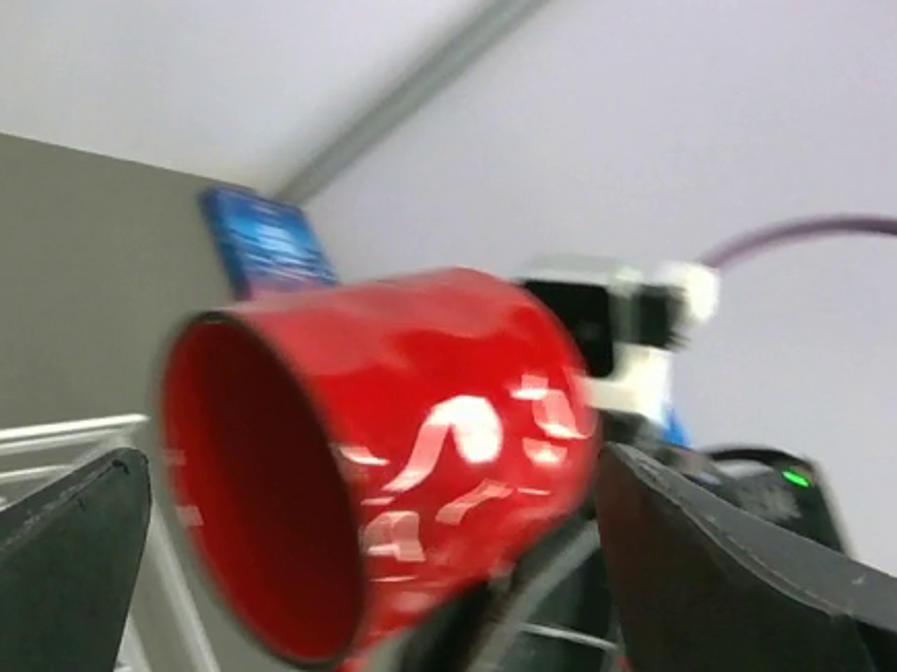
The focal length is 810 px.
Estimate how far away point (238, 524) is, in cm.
21.3
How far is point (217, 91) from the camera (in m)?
0.81
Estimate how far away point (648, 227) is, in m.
0.81
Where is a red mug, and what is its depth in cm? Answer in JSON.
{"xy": [378, 440], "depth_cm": 16.2}
